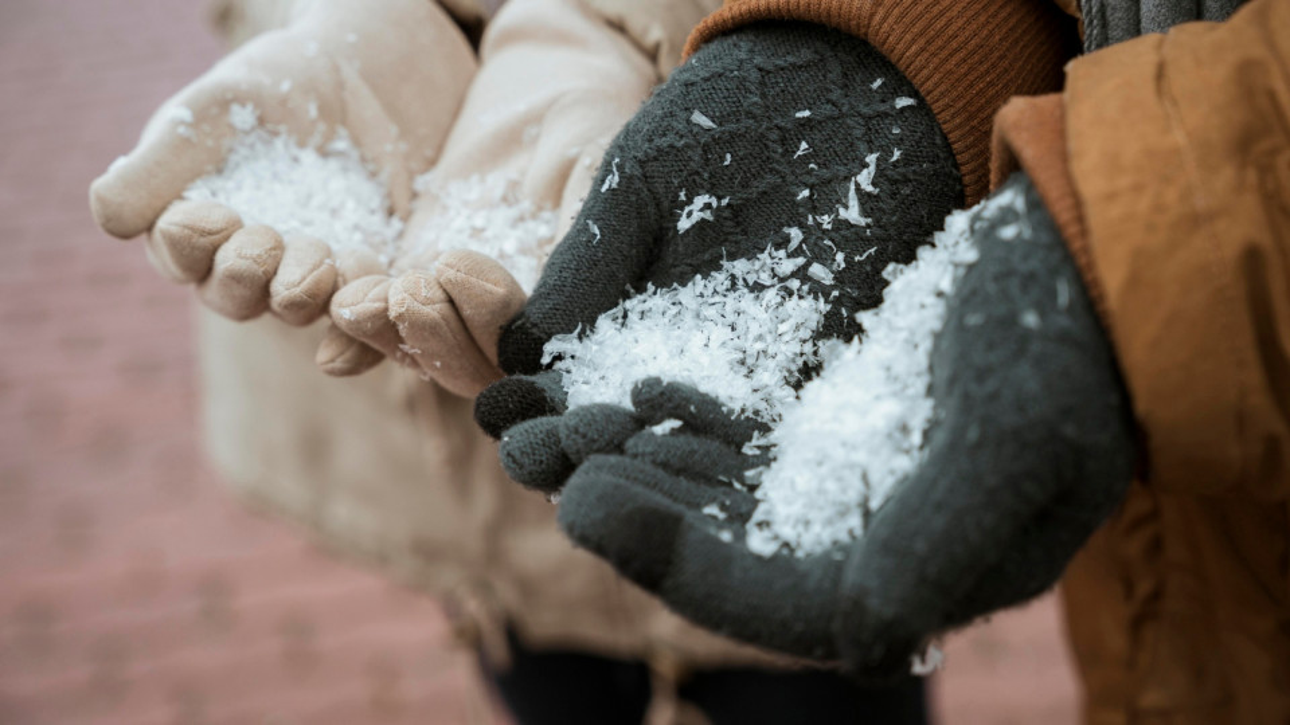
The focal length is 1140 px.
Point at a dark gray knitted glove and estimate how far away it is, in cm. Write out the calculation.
Location: (934, 521)
Opposite edges: (628, 577), (1120, 384)
Size in pixels = √((1120 − 628)² + (577 − 384)²) = 529 px
True size ≈ 14.5 cm
Distance = focal length × true size / size in pixels = 1140 × 14.5 / 529 = 31.2 cm
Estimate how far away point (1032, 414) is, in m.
0.30
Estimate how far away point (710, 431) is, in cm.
37.1
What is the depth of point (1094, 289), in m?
0.32
